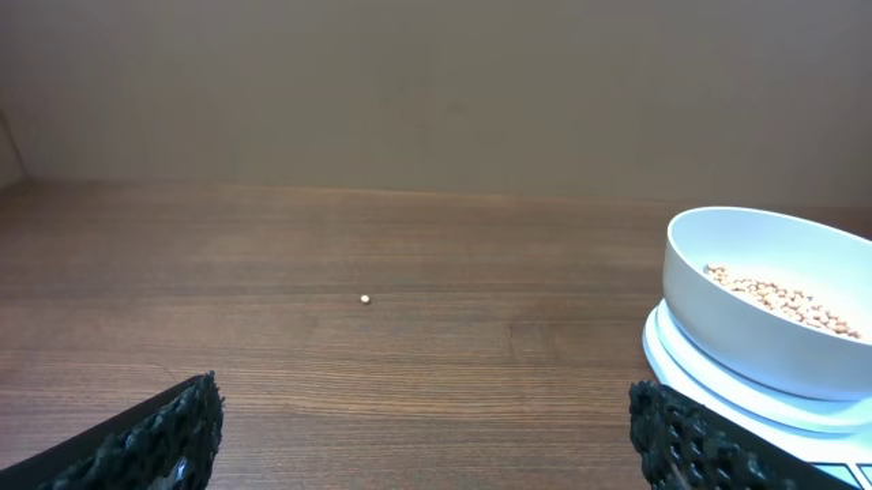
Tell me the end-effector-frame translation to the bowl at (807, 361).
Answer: 0.206 m to the right / 0.093 m down / 0.120 m forward.
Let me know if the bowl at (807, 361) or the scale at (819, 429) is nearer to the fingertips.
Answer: The bowl.
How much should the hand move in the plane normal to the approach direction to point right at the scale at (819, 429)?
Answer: 0.231 m to the right / 0.144 m down.
